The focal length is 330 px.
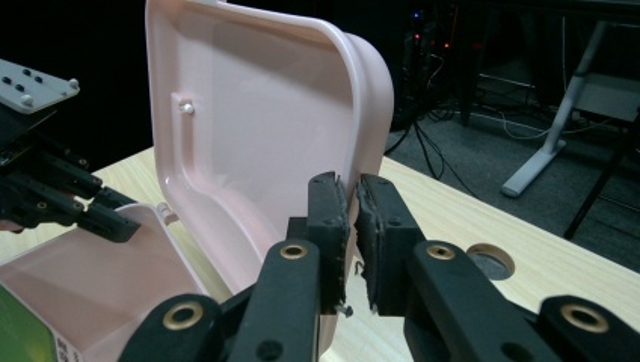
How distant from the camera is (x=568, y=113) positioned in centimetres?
132.8

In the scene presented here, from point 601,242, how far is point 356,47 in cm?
141.7

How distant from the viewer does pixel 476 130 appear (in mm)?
1715

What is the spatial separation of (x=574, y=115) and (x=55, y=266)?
6.519ft

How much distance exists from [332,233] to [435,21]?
1973 millimetres

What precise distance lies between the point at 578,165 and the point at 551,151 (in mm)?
128

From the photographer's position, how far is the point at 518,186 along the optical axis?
131.6 centimetres

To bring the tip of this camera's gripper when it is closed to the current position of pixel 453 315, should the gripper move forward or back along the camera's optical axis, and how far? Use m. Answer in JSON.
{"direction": "back", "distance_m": 0.060}

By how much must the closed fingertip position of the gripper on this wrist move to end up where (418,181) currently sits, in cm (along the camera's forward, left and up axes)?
(35.8, -13.3, 0.5)

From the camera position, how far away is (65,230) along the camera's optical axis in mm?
444

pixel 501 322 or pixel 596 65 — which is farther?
pixel 596 65

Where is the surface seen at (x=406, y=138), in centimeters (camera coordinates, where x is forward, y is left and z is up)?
(170.6, -45.3, 22.1)

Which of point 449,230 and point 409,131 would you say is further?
point 409,131

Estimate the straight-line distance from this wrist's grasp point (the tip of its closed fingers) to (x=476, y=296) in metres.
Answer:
0.060

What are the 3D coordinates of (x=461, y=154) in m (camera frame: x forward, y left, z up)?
(1.566, -0.677, 0.124)

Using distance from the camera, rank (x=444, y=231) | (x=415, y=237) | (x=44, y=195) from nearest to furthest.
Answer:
(x=415, y=237) → (x=44, y=195) → (x=444, y=231)

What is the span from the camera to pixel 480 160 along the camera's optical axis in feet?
4.987

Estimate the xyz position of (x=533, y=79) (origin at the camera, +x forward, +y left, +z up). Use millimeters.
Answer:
(1736, -1142, 541)

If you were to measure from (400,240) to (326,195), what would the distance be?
0.026 m

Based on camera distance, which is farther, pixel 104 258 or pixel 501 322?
pixel 104 258

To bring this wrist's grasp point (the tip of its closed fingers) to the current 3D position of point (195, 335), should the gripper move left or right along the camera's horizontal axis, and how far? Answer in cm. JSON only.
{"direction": "left", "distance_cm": 2.8}

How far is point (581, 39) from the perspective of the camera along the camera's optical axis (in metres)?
1.276

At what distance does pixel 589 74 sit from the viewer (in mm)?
1230

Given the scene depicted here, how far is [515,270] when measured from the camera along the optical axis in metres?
0.346

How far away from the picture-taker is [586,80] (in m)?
1.244

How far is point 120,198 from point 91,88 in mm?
935

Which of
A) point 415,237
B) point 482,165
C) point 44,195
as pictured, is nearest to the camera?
point 415,237
